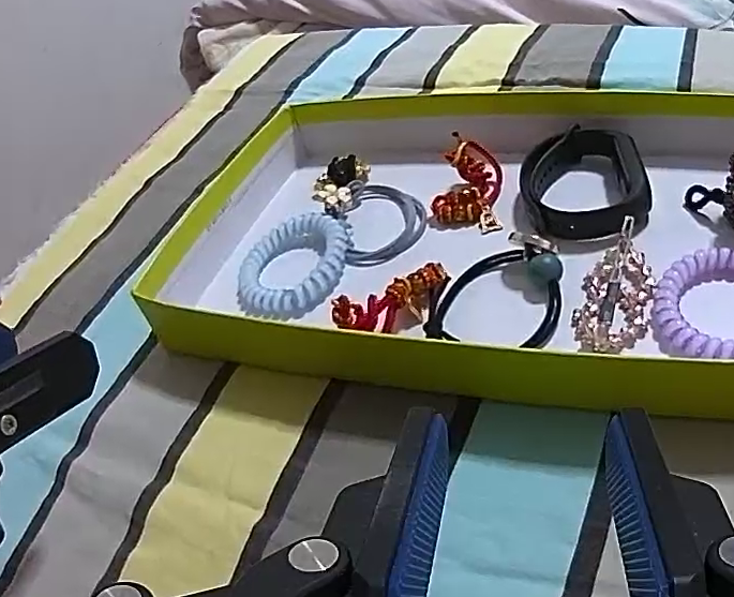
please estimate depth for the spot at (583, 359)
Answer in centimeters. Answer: ~18.2 centimeters
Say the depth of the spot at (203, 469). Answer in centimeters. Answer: ~23.4 centimeters
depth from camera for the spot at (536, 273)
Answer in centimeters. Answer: ~23.9 centimeters
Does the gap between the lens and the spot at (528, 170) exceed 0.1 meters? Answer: Yep
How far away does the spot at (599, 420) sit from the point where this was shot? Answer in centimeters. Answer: ~19.9 centimeters
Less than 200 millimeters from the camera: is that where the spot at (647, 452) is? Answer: Yep
